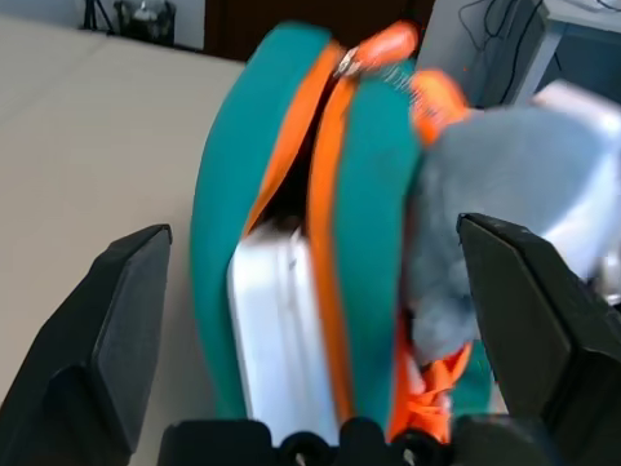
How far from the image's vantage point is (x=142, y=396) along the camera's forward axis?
97 mm

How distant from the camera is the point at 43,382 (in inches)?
2.87

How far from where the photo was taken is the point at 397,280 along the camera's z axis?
6.85 inches

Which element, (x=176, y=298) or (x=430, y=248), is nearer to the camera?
(x=430, y=248)

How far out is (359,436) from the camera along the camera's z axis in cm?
6.7

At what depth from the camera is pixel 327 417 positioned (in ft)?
0.585

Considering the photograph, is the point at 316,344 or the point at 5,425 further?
the point at 316,344

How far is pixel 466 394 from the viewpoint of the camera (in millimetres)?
289

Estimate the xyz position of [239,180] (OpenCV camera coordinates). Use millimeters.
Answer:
(-27, -20, 190)

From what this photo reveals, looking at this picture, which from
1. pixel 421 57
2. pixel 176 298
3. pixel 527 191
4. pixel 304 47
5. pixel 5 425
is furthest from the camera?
pixel 421 57

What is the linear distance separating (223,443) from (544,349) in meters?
0.054

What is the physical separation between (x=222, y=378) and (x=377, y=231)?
0.078 metres

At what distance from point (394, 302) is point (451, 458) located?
10.9cm

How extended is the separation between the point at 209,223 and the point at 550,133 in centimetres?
12.1

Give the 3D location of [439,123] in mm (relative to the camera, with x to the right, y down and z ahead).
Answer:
(52, -44, 206)

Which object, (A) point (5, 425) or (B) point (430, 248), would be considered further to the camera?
(B) point (430, 248)

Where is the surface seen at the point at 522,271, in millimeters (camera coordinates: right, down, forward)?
(39, 7, 97)

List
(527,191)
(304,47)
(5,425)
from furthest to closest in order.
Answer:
(304,47) → (527,191) → (5,425)

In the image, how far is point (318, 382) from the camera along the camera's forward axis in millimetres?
177

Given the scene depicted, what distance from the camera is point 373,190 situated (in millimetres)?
177

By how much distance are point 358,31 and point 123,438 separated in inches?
90.10

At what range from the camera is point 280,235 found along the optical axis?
0.599ft
